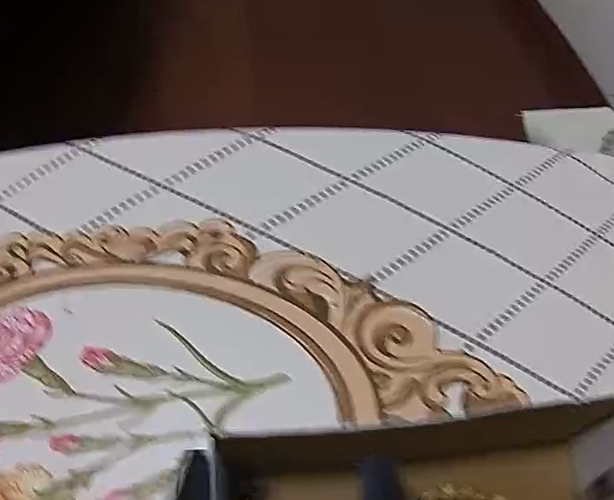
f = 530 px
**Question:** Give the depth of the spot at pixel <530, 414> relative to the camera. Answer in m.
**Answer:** Roughly 0.169 metres.

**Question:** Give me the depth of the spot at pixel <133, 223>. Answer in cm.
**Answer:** Roughly 27.1 centimetres.

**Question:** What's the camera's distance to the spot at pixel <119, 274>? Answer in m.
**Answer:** Roughly 0.254 metres.

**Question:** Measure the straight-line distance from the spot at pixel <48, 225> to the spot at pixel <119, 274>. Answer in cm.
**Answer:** Roughly 5.6 centimetres.

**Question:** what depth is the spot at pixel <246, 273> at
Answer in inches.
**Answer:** Roughly 10.3 inches.

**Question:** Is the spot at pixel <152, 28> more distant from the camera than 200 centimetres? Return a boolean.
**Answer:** False

